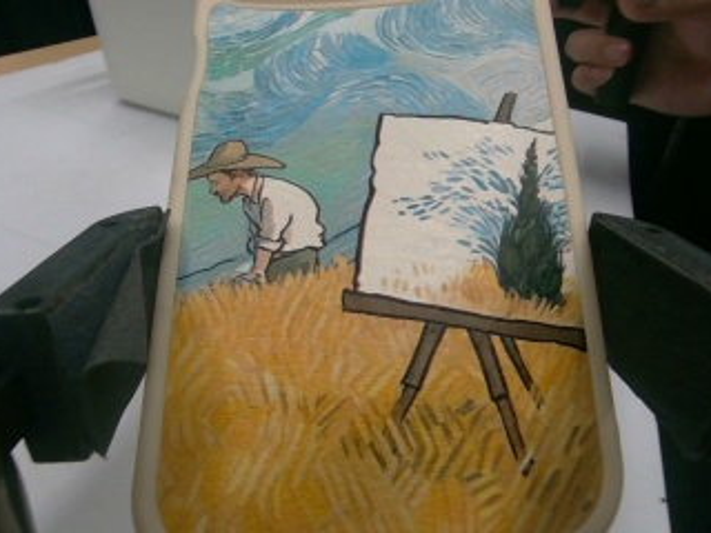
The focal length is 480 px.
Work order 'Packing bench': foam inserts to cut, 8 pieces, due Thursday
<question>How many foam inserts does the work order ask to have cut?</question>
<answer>The work order asks for 8 pieces.</answer>
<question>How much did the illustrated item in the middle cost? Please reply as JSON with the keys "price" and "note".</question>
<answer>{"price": null, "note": "The price can't be told from the photo."}</answer>
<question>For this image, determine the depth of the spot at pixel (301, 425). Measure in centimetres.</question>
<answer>7.5 centimetres</answer>
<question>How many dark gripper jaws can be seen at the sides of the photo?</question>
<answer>There are two dark gripper jaws, one on each side.</answer>
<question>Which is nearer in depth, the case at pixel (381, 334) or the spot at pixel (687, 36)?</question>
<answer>the case at pixel (381, 334)</answer>
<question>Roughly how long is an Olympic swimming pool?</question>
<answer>50 metres</answer>
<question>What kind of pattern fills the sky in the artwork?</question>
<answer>The sky is filled with swirling, painterly brushstrokes in blue, green and white.</answer>
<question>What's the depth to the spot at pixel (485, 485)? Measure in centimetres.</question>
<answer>7.5 centimetres</answer>
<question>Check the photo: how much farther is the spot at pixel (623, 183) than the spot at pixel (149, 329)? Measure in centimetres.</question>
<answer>25.5 centimetres</answer>
